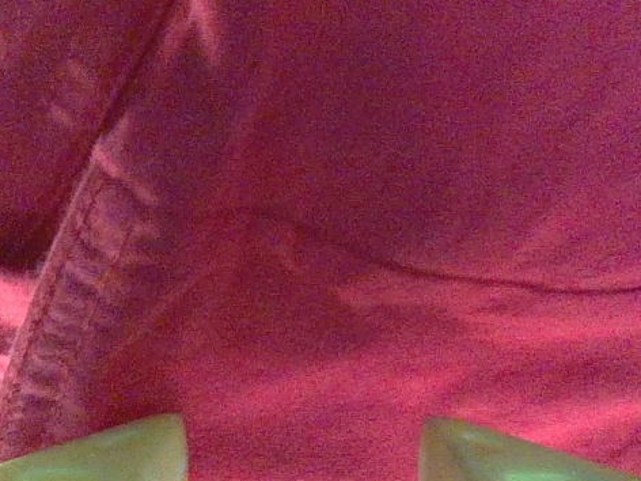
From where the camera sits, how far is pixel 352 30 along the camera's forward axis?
0.295ft

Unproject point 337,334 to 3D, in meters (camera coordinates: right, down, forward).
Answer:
(0.003, 0.019, 0.106)

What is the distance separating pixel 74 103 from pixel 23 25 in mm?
14

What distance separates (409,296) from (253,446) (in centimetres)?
4.6

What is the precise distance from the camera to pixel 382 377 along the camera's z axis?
111 mm

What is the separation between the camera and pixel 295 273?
0.334 ft

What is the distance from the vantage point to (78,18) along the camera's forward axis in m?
0.082

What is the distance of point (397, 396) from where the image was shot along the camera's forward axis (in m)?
0.113

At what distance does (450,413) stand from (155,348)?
65mm

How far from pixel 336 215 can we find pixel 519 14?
0.047m

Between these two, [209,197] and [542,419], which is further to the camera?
[542,419]

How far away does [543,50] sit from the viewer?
95 mm

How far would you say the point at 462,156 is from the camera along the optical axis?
3.89 inches

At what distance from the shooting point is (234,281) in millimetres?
100

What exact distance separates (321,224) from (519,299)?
4.4 cm

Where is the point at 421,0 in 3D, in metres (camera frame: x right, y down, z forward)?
(0.017, -0.040, 0.090)

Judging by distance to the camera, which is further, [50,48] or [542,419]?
[542,419]

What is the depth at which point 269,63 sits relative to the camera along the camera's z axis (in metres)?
0.089

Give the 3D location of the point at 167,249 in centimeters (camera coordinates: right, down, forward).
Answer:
(-2.7, 0.2, 9.4)
